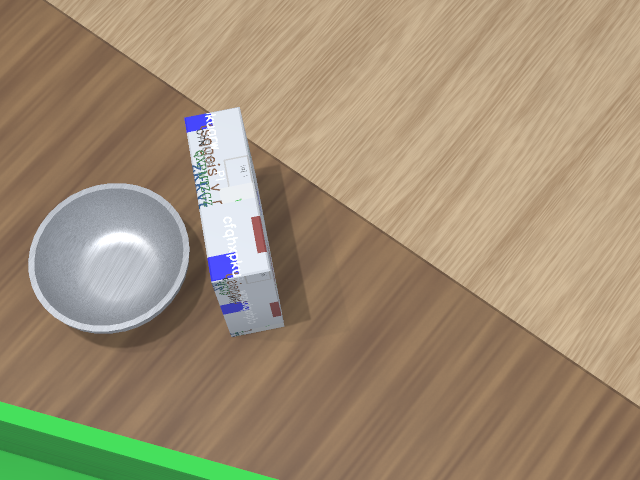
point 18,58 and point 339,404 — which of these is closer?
point 339,404

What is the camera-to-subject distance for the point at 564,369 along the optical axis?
591 mm

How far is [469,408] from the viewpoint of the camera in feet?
1.922

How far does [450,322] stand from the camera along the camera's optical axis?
1.985 ft

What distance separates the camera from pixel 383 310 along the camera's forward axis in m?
0.610

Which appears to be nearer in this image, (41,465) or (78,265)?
(41,465)

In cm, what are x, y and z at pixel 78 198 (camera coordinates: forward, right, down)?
(61.7, -12.2, -2.1)

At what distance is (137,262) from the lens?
625mm

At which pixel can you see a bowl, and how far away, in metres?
[109,258], 0.627 metres

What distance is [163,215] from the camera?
619mm

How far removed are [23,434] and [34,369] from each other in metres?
0.078

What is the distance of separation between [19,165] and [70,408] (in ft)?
0.468

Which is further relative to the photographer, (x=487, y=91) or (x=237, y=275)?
(x=487, y=91)

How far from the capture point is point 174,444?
588 millimetres

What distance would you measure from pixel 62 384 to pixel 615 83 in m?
0.945

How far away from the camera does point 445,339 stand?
601 mm

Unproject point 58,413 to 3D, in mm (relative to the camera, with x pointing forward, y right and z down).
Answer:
(598, -128, 85)

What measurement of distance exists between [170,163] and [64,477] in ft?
0.575
